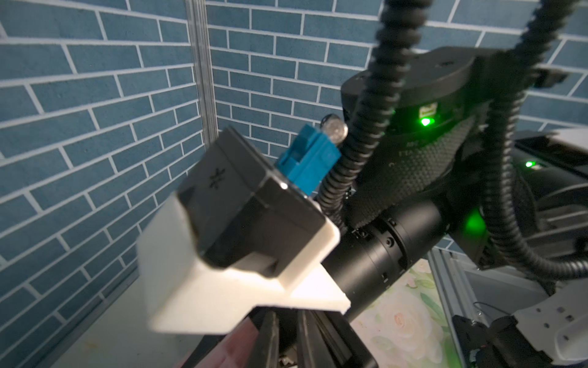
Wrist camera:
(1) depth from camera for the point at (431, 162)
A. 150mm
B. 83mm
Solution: B
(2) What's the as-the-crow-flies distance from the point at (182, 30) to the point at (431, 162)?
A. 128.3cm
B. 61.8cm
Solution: B
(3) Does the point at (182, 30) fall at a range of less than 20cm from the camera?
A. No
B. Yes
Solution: A
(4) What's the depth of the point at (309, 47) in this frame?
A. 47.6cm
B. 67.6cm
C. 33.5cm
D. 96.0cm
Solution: A
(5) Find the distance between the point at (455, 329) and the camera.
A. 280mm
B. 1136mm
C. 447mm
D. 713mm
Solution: C
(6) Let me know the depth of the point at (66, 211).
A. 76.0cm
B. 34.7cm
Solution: B
